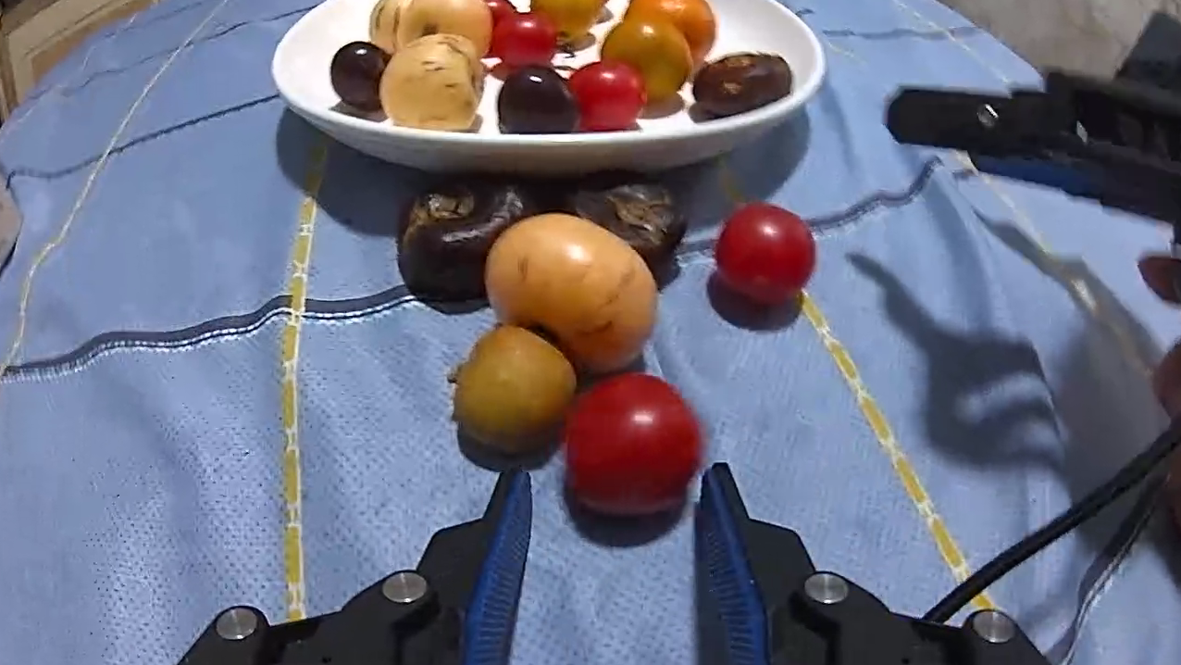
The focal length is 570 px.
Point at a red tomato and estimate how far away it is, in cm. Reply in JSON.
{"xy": [630, 442], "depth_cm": 11.3}
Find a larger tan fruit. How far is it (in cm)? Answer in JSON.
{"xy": [572, 292], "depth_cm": 12.4}
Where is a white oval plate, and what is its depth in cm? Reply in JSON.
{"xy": [770, 18], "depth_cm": 26.5}
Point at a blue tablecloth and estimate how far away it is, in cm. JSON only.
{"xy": [159, 434], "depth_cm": 12.6}
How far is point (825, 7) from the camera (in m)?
0.369
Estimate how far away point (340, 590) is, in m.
0.110
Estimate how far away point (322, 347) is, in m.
0.150
